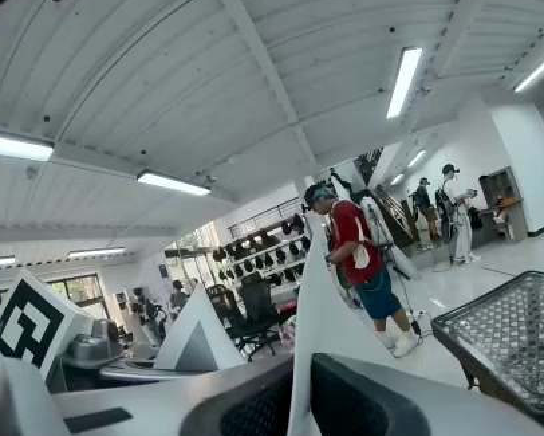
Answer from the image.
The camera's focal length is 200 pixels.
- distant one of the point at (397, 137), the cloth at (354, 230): The point at (397, 137).
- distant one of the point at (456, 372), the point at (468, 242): The point at (468, 242).
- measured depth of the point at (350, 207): 1.5 m.
